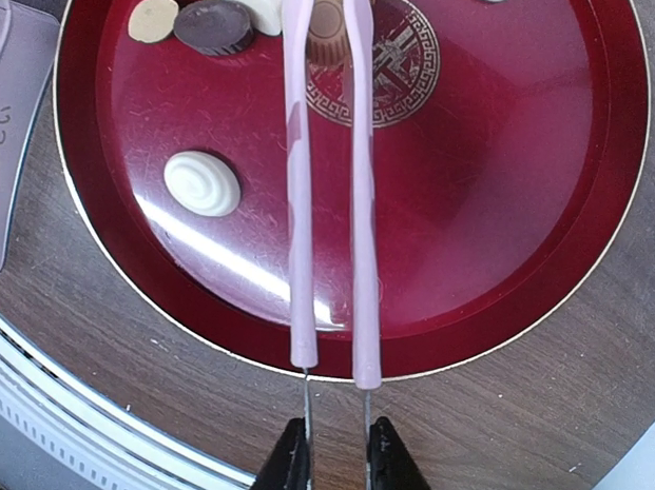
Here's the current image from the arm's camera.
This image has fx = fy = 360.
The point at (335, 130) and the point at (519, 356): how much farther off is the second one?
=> Measured from the camera, the point at (519, 356) sits behind the point at (335, 130) by 32 mm.
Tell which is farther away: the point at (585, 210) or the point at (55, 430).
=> Ranking the point at (585, 210) and the point at (55, 430) by depth, the farther comes out as the point at (55, 430).
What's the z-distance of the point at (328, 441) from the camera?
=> The estimated depth of the point at (328, 441) from the camera is 205 mm.
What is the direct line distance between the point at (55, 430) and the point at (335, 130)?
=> The distance of the point at (55, 430) from the point at (335, 130) is about 320 mm.
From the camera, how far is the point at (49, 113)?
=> The camera sees the point at (49, 113) at a depth of 156 mm.
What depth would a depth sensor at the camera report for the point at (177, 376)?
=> In camera coordinates, the point at (177, 376) has a depth of 196 mm.
